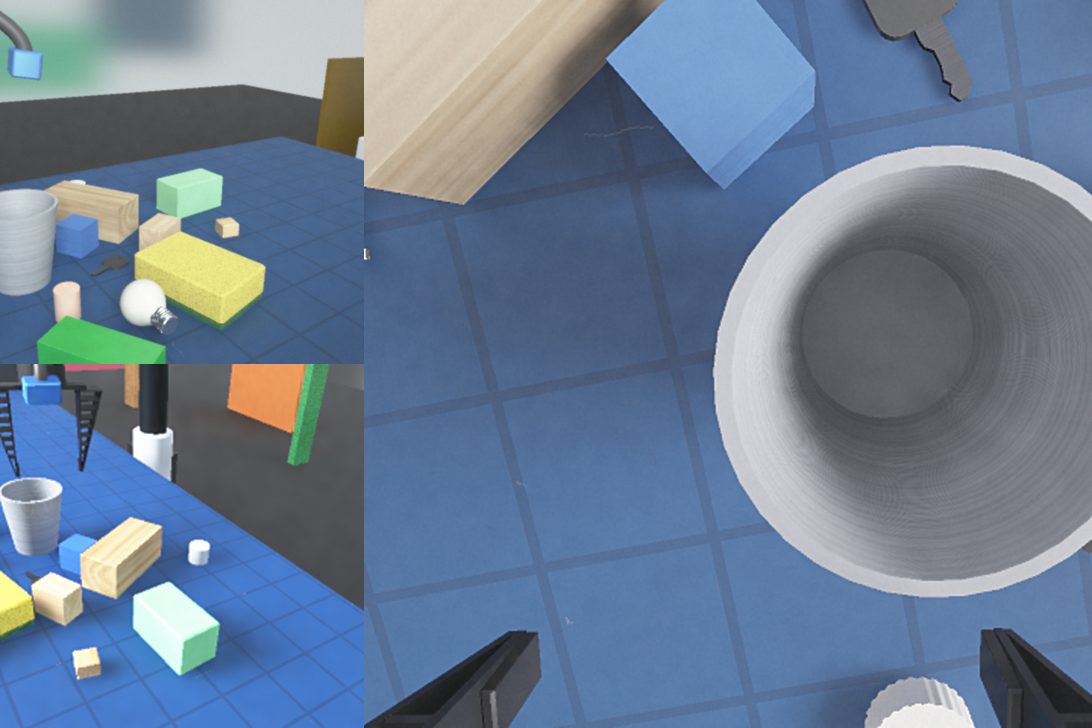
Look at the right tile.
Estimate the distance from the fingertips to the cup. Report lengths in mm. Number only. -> 99
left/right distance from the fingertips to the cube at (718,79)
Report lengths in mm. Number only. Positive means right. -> -12
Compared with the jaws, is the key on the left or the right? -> right
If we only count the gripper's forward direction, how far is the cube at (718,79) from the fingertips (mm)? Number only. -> 48
